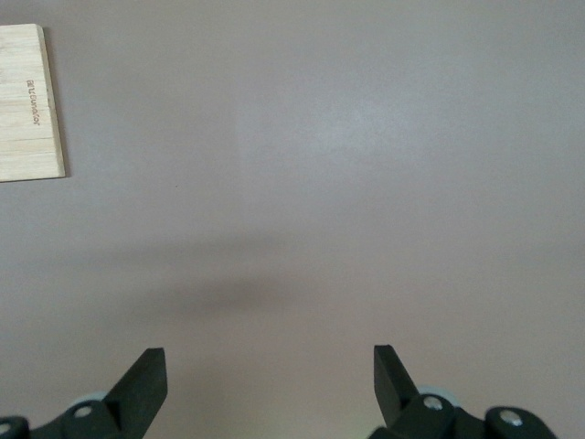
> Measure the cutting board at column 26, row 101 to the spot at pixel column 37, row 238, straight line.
225 mm
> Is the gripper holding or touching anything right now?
No, the gripper is open and isn't holding or touching anything.
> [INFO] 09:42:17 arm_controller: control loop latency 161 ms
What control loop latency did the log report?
The log reported a control loop latency of 161 ms.
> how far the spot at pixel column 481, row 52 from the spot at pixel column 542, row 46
97 mm
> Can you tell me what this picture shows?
A mostly bare, grayish surface is seen from above, with part of a flat piece of light wood at the upper left and two black gripper fingers at the bottom.
